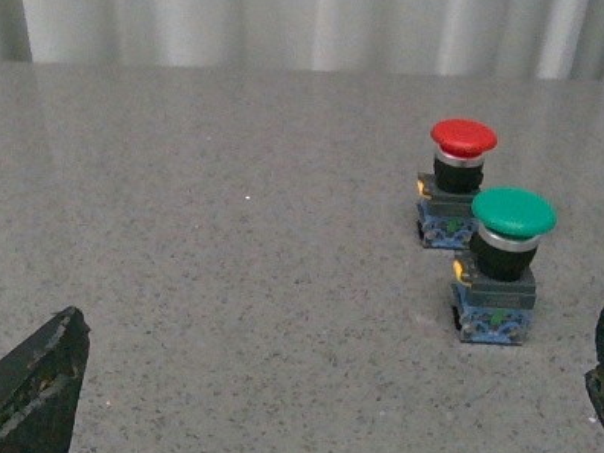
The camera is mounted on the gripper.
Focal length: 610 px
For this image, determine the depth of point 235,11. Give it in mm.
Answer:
655 millimeters
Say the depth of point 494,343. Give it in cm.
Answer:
31.2 centimeters
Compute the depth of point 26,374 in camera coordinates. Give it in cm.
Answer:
7.9 centimeters
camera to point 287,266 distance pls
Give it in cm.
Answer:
35.9 centimeters
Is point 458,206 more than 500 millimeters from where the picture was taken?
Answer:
no
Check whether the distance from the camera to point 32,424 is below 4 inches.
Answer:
yes
